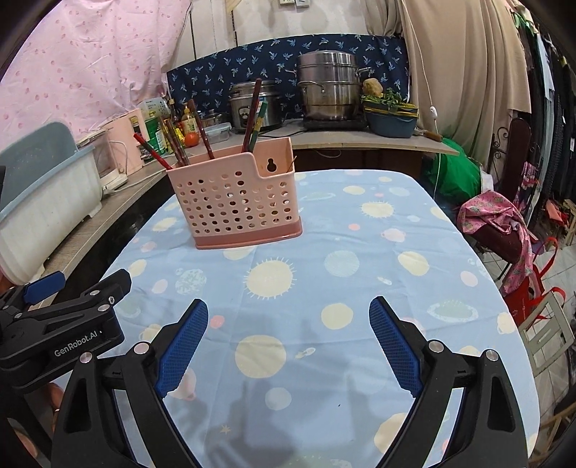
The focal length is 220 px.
Operator: How far is the surface at [125, 240] beyond the surface at [204, 354] as seen from the camera, in m? A rough figure will do.
Robot: roughly 0.38 m
Operator: Tell me the distance between the camera and the surface at [139, 167]. I need it in m. A rough figure will do.
Robot: roughly 0.70 m
Operator: What is the depth value of the surface at [253, 253], in m? A rough figure will do.
Robot: roughly 0.33 m
Operator: how far away is the surface at [187, 276] from the camera in this shot
I need it in m. A rough figure will do.
Robot: roughly 0.31 m
Operator: Which is nearest the camera out of the surface at [113, 259] and the surface at [174, 238]?
Robot: the surface at [174, 238]
Operator: Let me check the distance from the surface at [253, 253] to the surface at [125, 240]. I need it in m. A rough figure will do.
Robot: roughly 0.55 m
